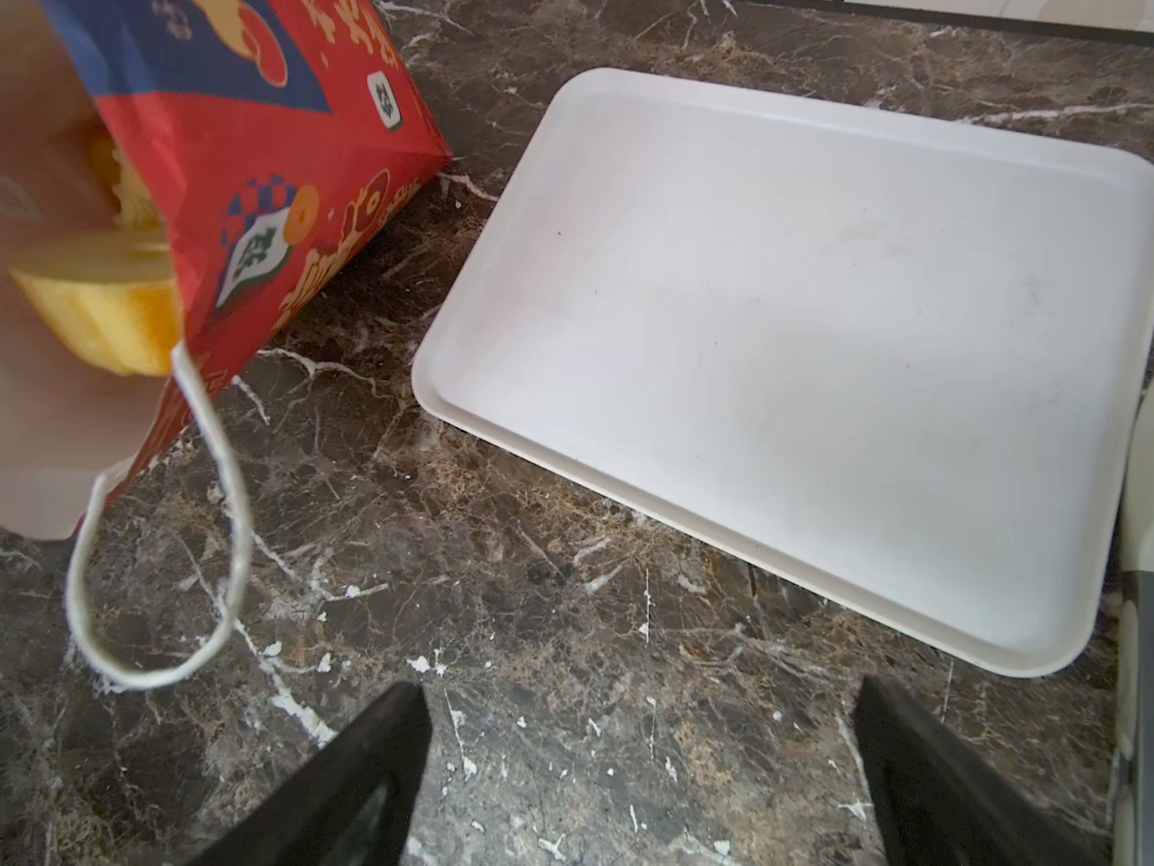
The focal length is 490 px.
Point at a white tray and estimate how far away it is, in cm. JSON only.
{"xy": [800, 319], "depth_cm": 28.3}
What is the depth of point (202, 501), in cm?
33.5
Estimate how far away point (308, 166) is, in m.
0.243
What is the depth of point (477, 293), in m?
0.333
